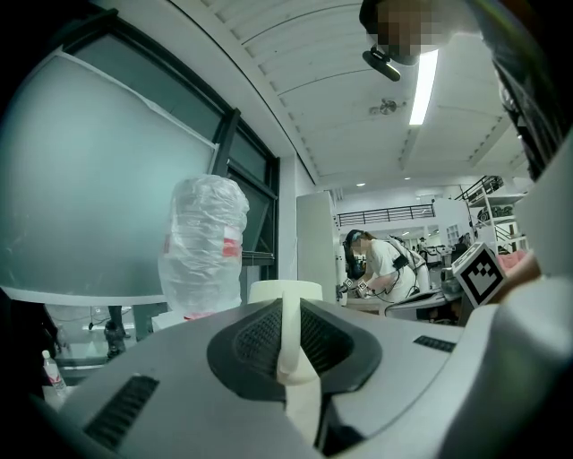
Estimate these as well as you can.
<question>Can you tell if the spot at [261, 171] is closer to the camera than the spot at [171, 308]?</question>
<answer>no</answer>
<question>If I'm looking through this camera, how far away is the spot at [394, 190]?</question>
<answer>The camera is 560 cm from the spot at [394, 190].</answer>
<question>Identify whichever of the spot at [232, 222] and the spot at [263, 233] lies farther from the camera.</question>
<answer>The spot at [263, 233] is farther.</answer>
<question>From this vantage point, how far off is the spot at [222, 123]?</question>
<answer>118 cm, roughly.</answer>
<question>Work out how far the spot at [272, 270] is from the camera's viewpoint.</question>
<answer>Roughly 162 cm from the viewpoint.</answer>
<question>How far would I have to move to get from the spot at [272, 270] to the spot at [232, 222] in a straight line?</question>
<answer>Best guess: 132 cm.</answer>
